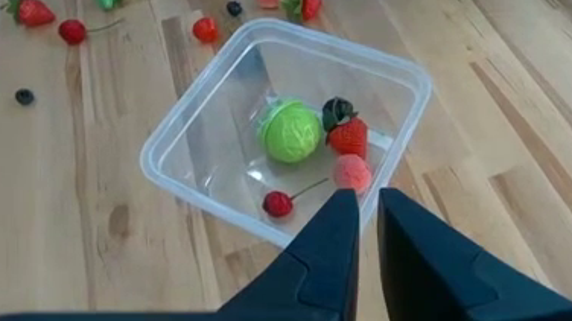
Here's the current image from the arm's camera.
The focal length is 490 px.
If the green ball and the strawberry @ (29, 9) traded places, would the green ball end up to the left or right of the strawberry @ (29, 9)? left
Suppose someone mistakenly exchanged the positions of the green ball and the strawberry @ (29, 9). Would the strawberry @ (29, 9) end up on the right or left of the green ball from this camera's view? right
